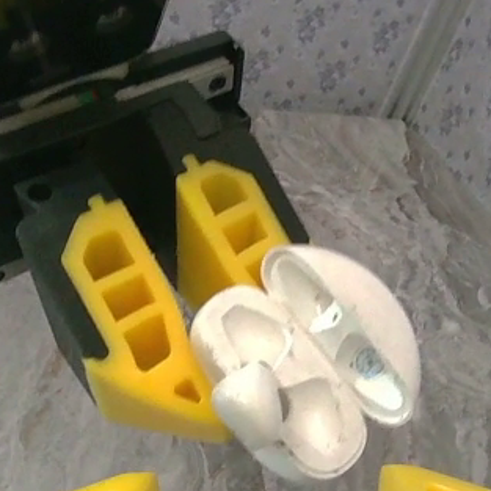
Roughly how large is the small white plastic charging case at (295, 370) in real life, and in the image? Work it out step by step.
Real span ≈ 4.5 cm
Endpoints: (228, 425), (391, 294)
Span in the image = √((391 - 228)² + (425 - 294)²) = 209 px
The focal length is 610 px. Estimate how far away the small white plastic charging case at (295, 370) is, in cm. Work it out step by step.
Depth = focal length × real span / span in the image = 610 × 4.5 / 209 = 13.1 cm
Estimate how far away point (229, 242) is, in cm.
16.0
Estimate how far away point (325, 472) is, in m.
0.129
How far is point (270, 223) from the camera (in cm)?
16.0
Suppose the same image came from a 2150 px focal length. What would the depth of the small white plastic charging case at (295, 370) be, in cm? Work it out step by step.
Depth = focal length × real span / span in the image = 2150 × 4.5 / 209 = 46.3 cm
